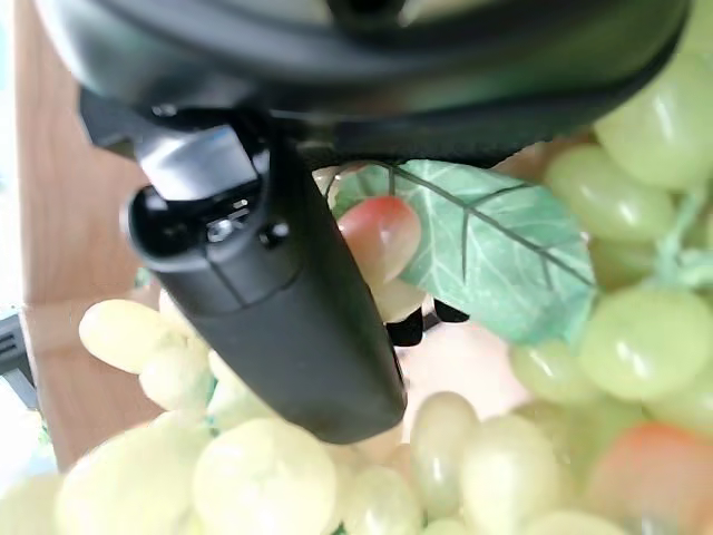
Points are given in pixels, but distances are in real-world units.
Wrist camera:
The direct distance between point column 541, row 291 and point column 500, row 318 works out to 1.1 cm.
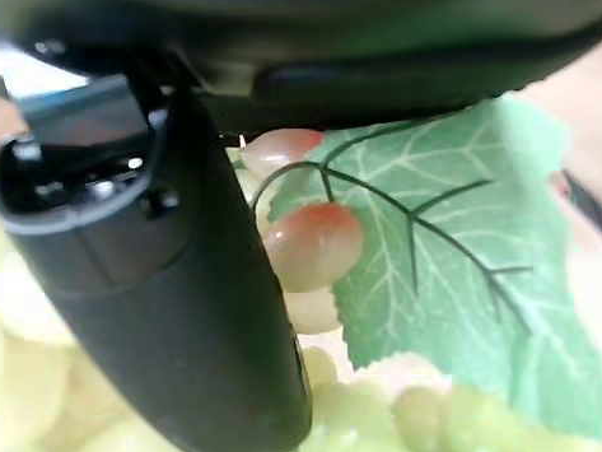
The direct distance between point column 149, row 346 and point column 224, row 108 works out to 4.4 cm.
